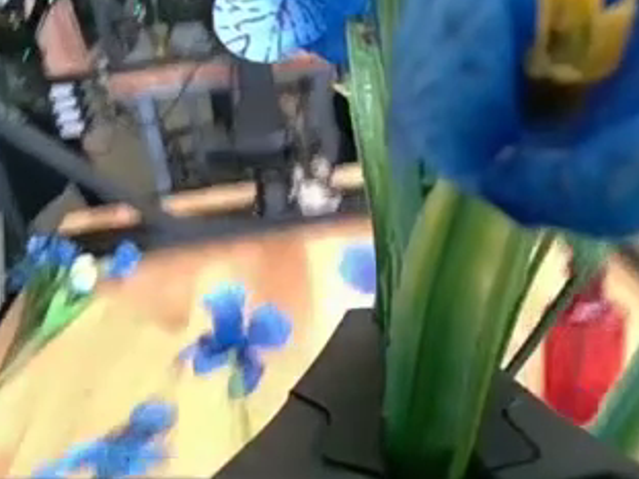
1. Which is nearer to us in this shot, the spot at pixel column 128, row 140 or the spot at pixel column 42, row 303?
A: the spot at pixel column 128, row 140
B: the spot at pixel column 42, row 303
B
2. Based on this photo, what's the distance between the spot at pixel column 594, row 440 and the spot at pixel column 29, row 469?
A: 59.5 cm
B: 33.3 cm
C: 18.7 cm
A
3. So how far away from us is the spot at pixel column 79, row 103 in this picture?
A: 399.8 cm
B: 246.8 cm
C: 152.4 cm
B
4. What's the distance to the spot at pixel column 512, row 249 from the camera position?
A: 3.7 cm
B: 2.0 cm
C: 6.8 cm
C
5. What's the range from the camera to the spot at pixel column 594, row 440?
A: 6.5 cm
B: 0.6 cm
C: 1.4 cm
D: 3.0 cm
A
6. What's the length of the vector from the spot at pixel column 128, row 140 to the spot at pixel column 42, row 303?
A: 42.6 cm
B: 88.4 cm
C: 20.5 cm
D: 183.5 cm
D
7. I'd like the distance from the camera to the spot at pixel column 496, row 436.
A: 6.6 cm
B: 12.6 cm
A
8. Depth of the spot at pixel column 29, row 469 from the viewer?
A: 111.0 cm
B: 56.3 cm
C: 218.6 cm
B
